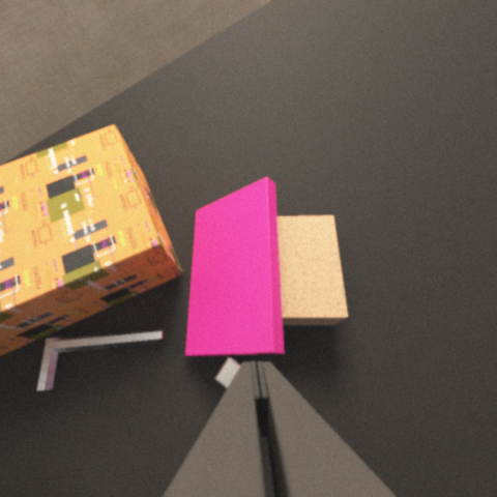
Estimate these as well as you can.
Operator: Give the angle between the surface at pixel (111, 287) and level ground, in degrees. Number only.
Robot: 90
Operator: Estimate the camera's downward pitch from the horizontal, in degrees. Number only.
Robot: 67
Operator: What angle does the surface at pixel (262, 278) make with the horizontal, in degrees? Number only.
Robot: 37
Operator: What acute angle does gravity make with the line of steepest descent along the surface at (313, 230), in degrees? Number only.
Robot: 90
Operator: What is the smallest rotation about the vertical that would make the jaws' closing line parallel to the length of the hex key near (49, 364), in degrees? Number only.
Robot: 4
